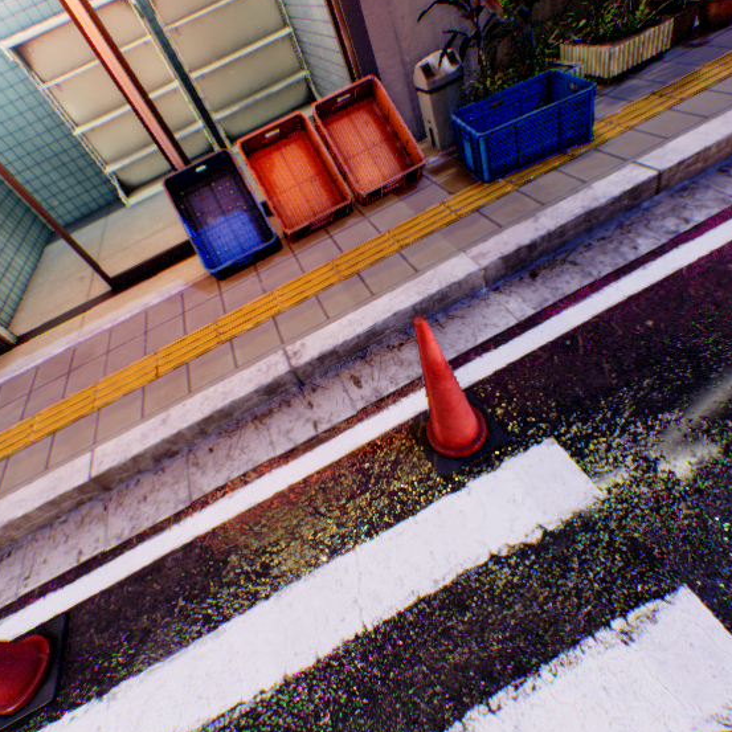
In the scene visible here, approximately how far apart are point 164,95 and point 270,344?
4860mm

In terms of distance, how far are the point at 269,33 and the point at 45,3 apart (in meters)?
2.54

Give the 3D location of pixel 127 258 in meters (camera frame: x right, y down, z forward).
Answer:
(-2.65, -1.21, 4.72)

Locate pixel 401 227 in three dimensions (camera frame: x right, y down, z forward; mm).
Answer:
(287, -1117, 3311)

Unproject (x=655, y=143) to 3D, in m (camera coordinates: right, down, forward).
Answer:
(2.09, -1.61, 2.93)

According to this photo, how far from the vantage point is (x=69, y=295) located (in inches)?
180

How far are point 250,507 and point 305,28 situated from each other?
564cm

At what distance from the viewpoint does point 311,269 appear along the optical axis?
3.35 meters

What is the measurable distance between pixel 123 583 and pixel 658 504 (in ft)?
8.64

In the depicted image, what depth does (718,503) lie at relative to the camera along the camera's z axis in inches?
66.1

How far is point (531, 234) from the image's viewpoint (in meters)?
2.74

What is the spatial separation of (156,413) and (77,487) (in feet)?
1.97

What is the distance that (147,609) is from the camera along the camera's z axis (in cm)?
221

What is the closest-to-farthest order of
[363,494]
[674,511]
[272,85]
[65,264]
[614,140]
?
[674,511], [363,494], [614,140], [65,264], [272,85]

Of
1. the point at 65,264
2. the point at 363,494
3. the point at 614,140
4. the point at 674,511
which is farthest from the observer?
the point at 65,264

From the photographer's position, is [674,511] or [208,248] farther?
[208,248]

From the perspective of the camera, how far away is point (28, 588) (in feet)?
8.31

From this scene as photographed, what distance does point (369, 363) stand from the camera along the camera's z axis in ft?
9.04

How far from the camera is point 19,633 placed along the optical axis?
238 cm

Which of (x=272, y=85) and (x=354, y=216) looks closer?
(x=354, y=216)

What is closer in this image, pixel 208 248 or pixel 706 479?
pixel 706 479

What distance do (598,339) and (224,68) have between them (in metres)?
6.04

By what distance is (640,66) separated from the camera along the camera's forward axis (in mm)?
3726
